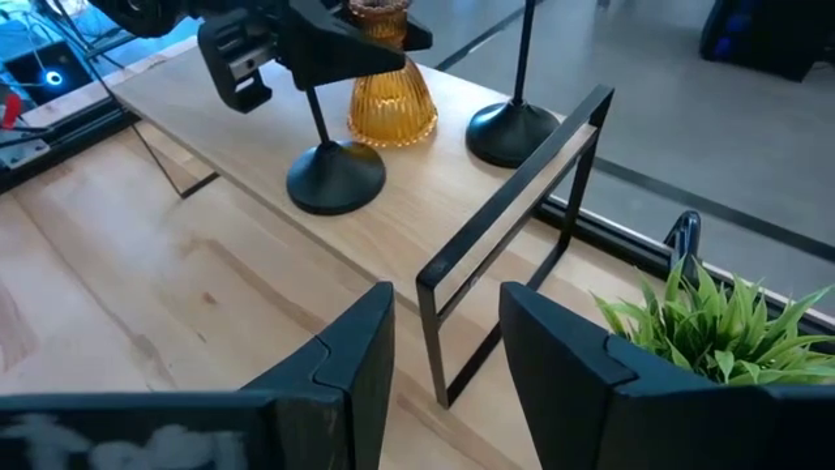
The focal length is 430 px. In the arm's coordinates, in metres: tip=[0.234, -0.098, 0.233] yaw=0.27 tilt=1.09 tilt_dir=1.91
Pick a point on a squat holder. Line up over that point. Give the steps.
Squat holder: pixel (389, 95)
Where the gripper would land: below the image
Error right in the image ~ -0.036 m
Error up in the image ~ 0.210 m
Image right, in the arm's axes = (cos(yaw), sin(yaw)) = (cos(0.27), sin(0.27)) = (0.964, 0.267)
Image up, in the arm's axes = (-sin(yaw), cos(yaw)) = (-0.267, 0.964)
Move = error right * image right + error up * image up = -0.036 * (0.964, 0.267) + 0.210 * (-0.267, 0.964) = (-0.091, 0.193) m
Goal = tip + move = (0.234, -0.098) + (-0.091, 0.193) = (0.143, 0.095) m
Length of the move = sqrt((-0.091)**2 + 0.193**2) = 0.213 m
Lined up before the move (within 0.02 m)? 0.213 >= 0.02, so no
